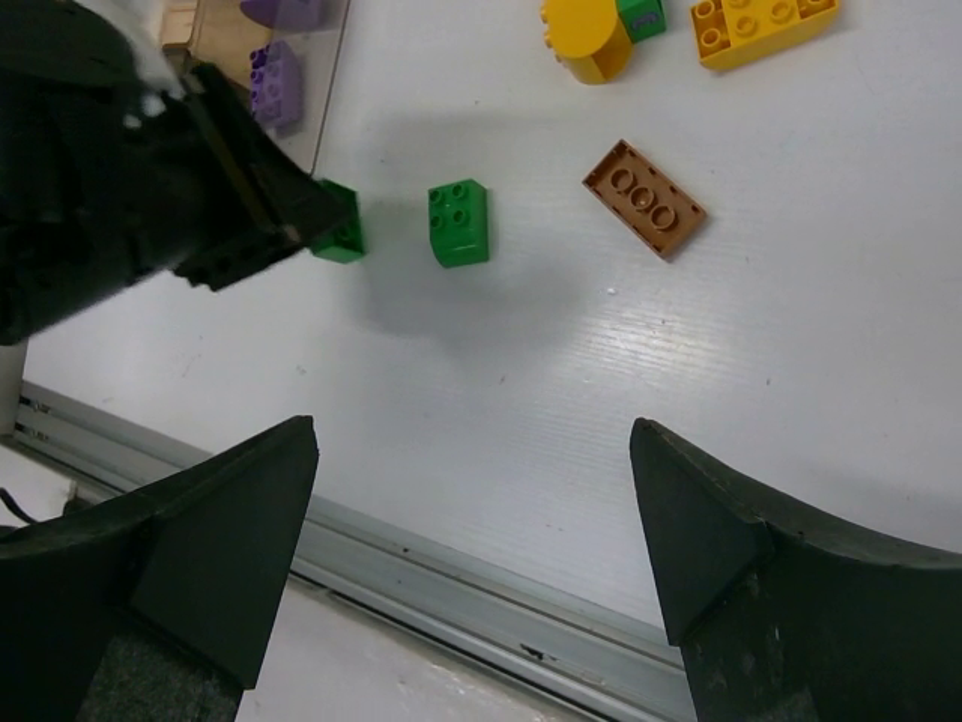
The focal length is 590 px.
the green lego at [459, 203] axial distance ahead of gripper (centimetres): 21.7
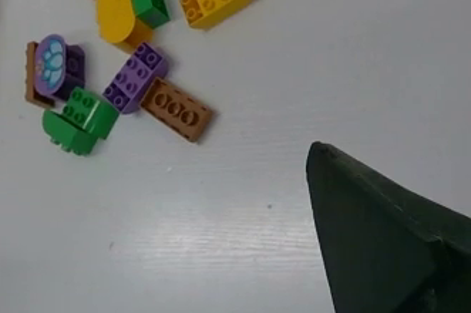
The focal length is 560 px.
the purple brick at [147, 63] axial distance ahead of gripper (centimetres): 25.2
